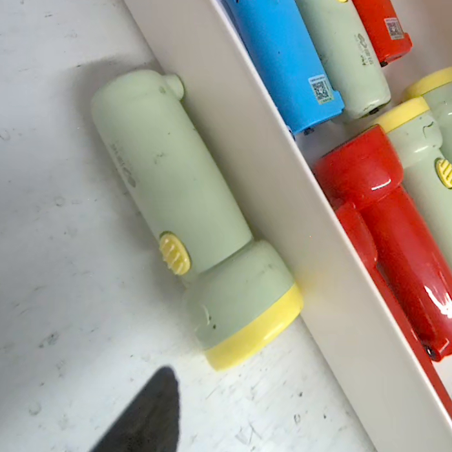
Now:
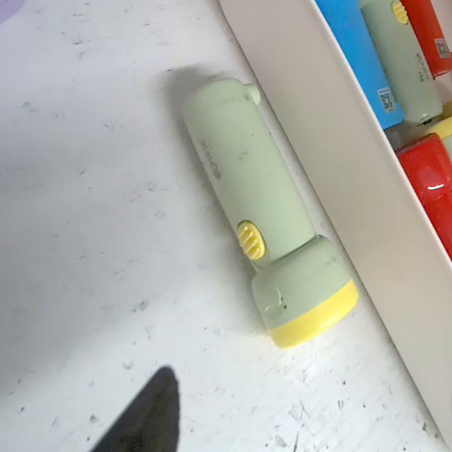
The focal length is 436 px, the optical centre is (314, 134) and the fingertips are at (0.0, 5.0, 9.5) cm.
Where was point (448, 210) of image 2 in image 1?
[396, 210]
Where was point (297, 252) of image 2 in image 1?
[226, 263]
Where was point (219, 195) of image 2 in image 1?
[139, 204]
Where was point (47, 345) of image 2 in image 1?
out of view
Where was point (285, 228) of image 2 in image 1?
[212, 237]
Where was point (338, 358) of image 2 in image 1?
[292, 368]
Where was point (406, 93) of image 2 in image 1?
[346, 81]
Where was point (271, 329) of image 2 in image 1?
[206, 350]
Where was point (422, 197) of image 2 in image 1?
[360, 200]
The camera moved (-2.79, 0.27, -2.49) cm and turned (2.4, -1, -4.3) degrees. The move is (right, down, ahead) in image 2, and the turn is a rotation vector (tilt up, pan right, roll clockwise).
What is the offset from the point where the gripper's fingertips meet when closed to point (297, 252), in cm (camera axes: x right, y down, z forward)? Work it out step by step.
In image 1: (226, 263)
Lens distortion: small
Corrected for the turn = (226, 263) rotated by (-2.4, 1, 4.3) degrees = (223, 276)
Disparity in x = 223 − 297 = -74 px
Pixels from centre = 223 − 314 = -91 px
Depth = (focal length × move right − pixels from centre × move ahead) / disparity = (436 × (-2.79) − (-91) × (-2.49)) / (-74) = (-1216.44 − 226.59) / (-74) = -1443.03 / (-74) = 19.5 cm
Right of the camera ≈ -0.8 cm
Down from the camera ≈ 5.0 cm
From the fingertips = (right, down, depth) − fingertips = (-0.8, 5.0, 19.5) − (0.0, 5.0, 9.5) = (-0.8, 0.0, 10.0) cm
Between the fingers? no
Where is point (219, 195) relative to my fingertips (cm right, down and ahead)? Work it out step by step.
In image 1: (139, 204)
Lens distortion: small
Corrected for the turn = (139, 204) rotated by (-2.4, 1, 4.3) degrees = (141, 209)
Disparity in x = 141 − 219 = -78 px
Pixels from centre = 141 − 314 = -173 px
Depth = (focal length × move right − pixels from centre × move ahead) / disparity = (436 × (-2.79) − (-173) × (-2.49)) / (-78) = (-1216.44 − 430.77) / (-78) = -1647.21 / (-78) = 21.1 cm
Right of the camera ≈ -4.6 cm
Down from the camera ≈ 2.8 cm
From the fingertips = (right, down, depth) − fingertips = (-4.6, 2.8, 21.1) − (0.0, 5.0, 9.5) = (-4.6, -2.2, 11.6) cm
Between the fingers? no
